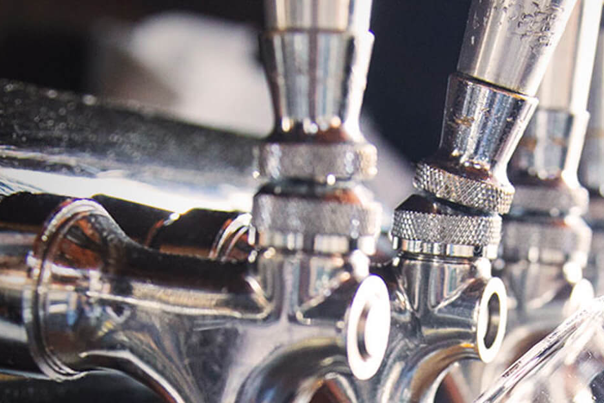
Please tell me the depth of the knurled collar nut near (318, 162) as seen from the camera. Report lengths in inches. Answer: approx. 12.5 inches
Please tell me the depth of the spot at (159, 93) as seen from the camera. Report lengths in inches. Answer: approx. 17.8 inches
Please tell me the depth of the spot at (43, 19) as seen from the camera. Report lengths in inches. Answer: approx. 16.4 inches
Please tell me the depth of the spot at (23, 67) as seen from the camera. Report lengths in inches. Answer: approx. 16.2 inches
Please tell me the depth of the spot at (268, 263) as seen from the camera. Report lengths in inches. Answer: approx. 12.9 inches
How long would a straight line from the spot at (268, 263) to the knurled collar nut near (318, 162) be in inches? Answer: approx. 1.0 inches
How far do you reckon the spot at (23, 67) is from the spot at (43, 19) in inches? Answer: approx. 0.6 inches
